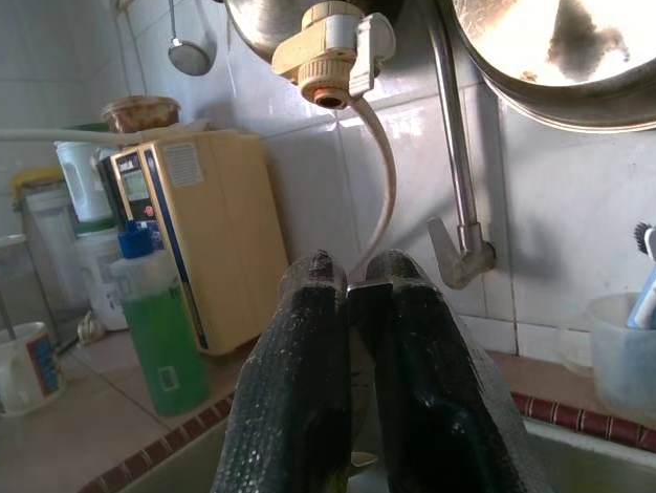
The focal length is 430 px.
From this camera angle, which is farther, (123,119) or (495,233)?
(123,119)

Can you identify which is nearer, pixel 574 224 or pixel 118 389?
pixel 574 224

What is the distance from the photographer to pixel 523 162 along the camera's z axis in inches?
14.86

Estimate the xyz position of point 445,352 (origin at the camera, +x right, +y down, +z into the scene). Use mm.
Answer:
(17, 16, 62)

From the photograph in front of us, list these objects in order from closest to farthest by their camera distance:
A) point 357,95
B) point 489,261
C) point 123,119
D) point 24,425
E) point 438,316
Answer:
point 438,316 < point 357,95 < point 489,261 < point 24,425 < point 123,119

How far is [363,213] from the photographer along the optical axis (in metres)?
0.519

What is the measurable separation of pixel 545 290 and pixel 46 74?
105.0 centimetres

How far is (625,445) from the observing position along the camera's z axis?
307 millimetres

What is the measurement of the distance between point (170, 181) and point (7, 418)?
0.358 m

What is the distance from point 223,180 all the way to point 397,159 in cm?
21.3

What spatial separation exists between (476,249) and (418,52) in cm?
20.0

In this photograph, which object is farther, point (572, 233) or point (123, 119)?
point (123, 119)

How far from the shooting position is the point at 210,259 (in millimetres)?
503

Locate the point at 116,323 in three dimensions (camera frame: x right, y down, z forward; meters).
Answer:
(-0.362, 0.132, 0.721)

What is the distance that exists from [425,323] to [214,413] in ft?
1.425

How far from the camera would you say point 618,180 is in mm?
332

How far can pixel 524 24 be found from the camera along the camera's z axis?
290 mm

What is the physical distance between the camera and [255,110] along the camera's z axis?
603mm

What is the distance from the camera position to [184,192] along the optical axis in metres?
0.481

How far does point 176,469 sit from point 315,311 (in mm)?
417

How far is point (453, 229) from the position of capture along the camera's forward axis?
0.440 meters

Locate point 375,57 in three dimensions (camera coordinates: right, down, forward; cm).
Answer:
(2.7, -10.5, 23.2)

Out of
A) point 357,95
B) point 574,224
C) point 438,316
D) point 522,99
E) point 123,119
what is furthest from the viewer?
point 123,119
